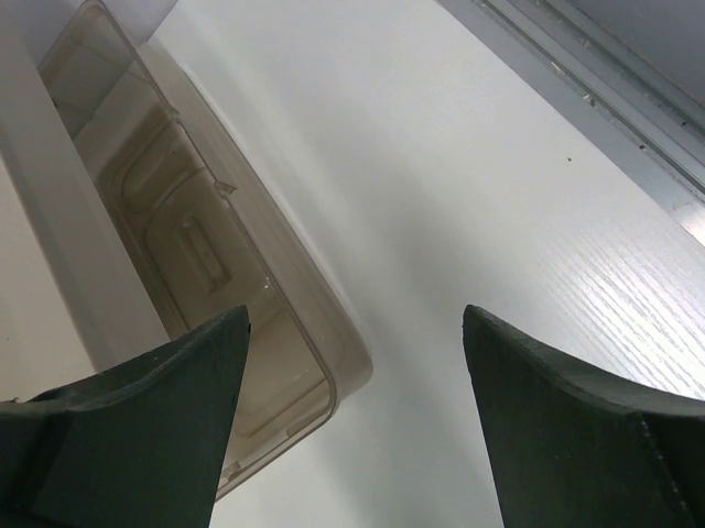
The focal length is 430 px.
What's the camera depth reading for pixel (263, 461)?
approximately 27.7 cm
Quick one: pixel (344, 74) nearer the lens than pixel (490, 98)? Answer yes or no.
no
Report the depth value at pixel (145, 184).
approximately 48.4 cm
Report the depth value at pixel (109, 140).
approximately 49.6 cm
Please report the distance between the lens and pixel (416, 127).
approximately 35.9 cm
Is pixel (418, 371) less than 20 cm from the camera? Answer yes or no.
no
